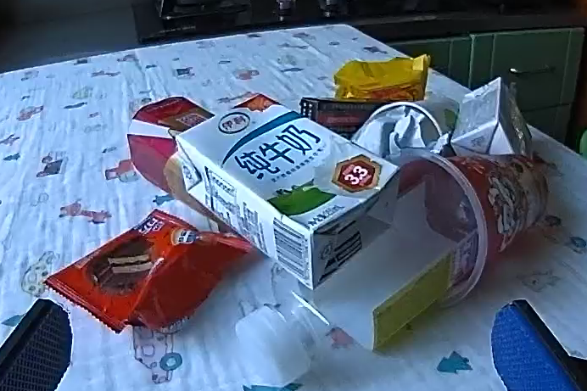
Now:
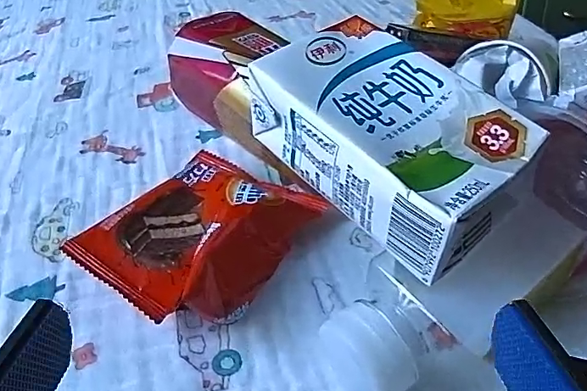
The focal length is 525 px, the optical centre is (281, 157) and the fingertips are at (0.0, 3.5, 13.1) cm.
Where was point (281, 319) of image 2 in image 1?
[213, 329]
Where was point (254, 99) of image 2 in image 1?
[182, 162]
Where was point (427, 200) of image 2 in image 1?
[294, 220]
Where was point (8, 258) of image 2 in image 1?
[3, 297]
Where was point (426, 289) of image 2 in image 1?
[315, 295]
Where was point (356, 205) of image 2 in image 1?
[253, 232]
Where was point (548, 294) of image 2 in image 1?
[430, 299]
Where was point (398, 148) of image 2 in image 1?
[279, 187]
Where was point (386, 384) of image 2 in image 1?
[285, 369]
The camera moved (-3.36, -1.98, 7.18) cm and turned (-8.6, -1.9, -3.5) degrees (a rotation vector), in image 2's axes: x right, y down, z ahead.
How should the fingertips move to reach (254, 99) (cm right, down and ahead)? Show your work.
Same point in image 1: (182, 162)
Lens distortion: small
With the camera's turn undone = (182, 162) rotated by (8.6, 1.9, 3.5) degrees = (201, 77)
Shift in x = 201 - 254 = -53 px
Pixels from centre = 201 - 281 = -80 px
Depth = (focal length × move right - pixels from centre × move ahead) / shift = (525 × (-3.36) - (-80) × 7.18) / (-53) = (-1764 - (-574.4)) / (-53) = -1189.6 / (-53) = 22.4 cm
Right of the camera = (x - centre x) × depth / focal length = (254 - 281) × 22.4 / 525 = -1.2 cm
Down from the camera = (y - centre y) × depth / focal length = (99 - 157) × 22.4 / 525 = -2.5 cm
From the fingertips = (right, down, depth) - fingertips = (-1.2, -2.5, 22.4) - (0.0, 3.5, 13.1) = (-1.2, -6.0, 9.3) cm
Would the fingertips close on that exact spot? no
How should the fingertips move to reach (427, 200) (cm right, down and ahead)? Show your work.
Same point in image 1: (294, 220)
Lens distortion: small
With the camera's turn undone = (294, 220) rotated by (8.6, 1.9, 3.5) degrees = (310, 142)
Shift in x = 310 - 427 = -117 px
Pixels from centre = 310 - 281 = 29 px
Depth = (focal length × move right - pixels from centre × move ahead) / shift = (525 × (-3.36) - 29 × 7.18) / (-117) = (-1764 - 208.22) / (-117) = -1972.22 / (-117) = 16.9 cm
Right of the camera = (x - centre x) × depth / focal length = (427 - 281) × 16.9 / 525 = 4.7 cm
Down from the camera = (y - centre y) × depth / focal length = (200 - 157) × 16.9 / 525 = 1.4 cm
From the fingertips = (right, down, depth) - fingertips = (4.7, 1.4, 16.9) - (0.0, 3.5, 13.1) = (4.7, -2.1, 3.8) cm
Would the fingertips close on that exact spot? no
